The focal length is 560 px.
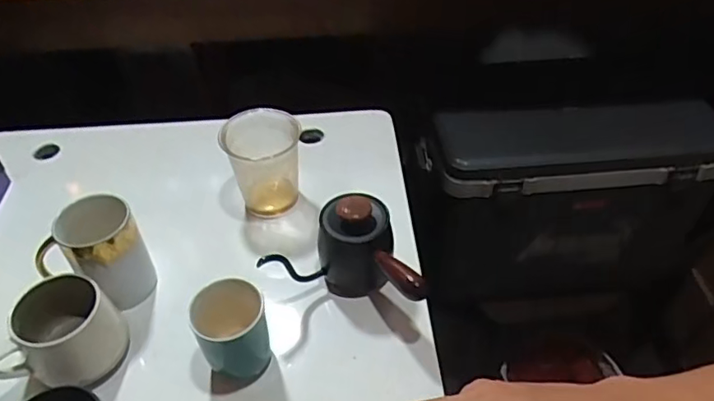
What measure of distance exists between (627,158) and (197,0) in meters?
0.710

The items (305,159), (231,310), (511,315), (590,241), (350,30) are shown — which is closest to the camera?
(231,310)

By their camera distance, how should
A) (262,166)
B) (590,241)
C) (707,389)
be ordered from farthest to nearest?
1. (590,241)
2. (262,166)
3. (707,389)

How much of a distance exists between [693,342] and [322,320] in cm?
104.2

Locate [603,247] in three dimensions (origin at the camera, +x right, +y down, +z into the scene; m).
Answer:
(0.463, 0.089, 1.059)

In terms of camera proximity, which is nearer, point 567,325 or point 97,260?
point 97,260

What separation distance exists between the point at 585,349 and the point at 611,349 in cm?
5.7

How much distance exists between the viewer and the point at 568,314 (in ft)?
3.926

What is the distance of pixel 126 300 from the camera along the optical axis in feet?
1.871

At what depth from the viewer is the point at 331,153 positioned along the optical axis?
2.572 feet

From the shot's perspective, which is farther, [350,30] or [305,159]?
[350,30]

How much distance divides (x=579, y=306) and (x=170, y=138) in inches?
34.73

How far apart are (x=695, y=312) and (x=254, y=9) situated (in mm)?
1083

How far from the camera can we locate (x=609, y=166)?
0.926 meters

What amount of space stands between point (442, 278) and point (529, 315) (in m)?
0.240

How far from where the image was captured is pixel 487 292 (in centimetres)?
112.3

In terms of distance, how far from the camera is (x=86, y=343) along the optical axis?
0.501 meters

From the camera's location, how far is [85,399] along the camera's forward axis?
0.463m

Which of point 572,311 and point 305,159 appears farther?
point 572,311

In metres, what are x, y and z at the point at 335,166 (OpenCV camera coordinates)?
(-0.031, -0.048, 0.790)

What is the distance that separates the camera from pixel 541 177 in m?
0.928

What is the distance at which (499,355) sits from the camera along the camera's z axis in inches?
49.65

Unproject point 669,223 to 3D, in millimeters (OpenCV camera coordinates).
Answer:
(554, 42, 1001)
